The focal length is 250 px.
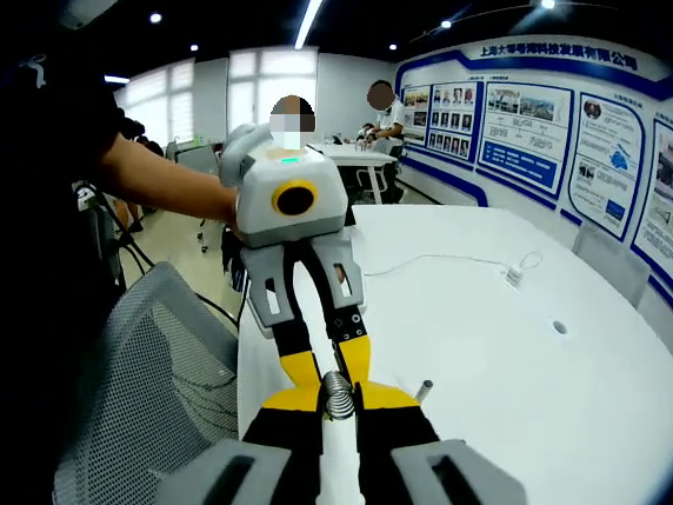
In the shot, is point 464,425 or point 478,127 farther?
point 478,127

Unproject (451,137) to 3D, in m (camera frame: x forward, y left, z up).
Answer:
(2.834, -1.531, 1.582)

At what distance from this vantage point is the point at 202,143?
3667mm

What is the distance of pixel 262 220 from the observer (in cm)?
15.3

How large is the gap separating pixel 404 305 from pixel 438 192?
11.231ft

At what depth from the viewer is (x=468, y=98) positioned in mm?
2314

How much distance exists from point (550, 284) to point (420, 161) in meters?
3.67

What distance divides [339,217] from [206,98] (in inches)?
186.57

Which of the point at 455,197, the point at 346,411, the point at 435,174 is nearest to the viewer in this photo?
the point at 346,411

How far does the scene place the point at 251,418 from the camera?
22.6 centimetres

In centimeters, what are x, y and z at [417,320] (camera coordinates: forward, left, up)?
(38.4, -13.3, -11.2)

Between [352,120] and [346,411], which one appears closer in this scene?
[346,411]

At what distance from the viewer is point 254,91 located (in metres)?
3.50

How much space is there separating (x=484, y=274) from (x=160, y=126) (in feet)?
16.70

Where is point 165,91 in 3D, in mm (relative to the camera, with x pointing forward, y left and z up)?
(2959, 3109, 2985)

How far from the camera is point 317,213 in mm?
164

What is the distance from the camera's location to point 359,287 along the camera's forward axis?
0.558ft

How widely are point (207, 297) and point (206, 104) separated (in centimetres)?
372.2

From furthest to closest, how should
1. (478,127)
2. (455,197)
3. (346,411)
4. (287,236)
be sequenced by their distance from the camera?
(455,197) > (478,127) > (287,236) > (346,411)

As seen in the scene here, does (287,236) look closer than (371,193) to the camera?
Yes

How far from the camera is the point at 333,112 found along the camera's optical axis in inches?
156.99

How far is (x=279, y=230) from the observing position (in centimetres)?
16.5

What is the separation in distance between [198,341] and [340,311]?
0.23m
